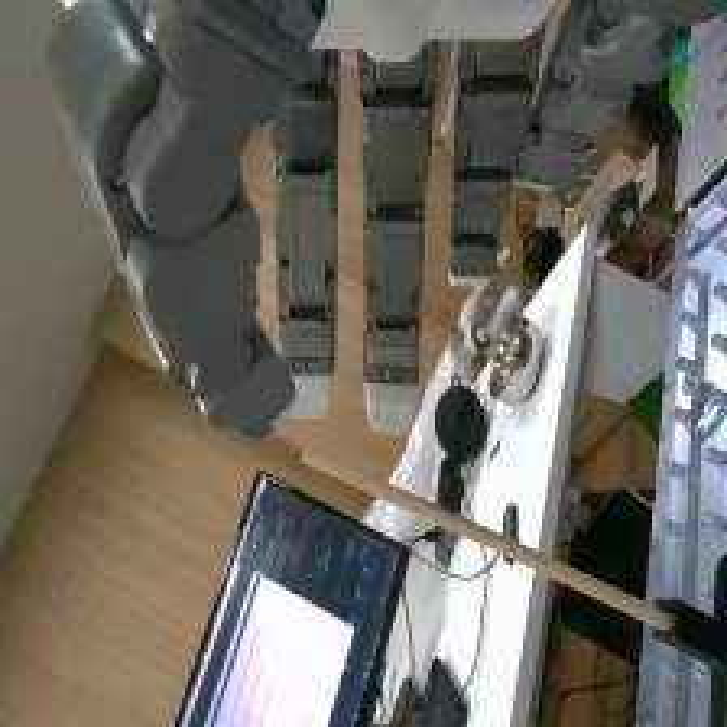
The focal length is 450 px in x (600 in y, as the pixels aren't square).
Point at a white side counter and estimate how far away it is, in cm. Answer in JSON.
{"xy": [550, 381], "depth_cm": 62.8}
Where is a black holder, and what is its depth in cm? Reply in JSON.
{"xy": [699, 631], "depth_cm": 15.1}
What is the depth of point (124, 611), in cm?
233.5
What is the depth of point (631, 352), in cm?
63.9
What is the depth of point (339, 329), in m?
2.65
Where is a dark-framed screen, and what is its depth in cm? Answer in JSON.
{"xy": [293, 543], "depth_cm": 85.6}
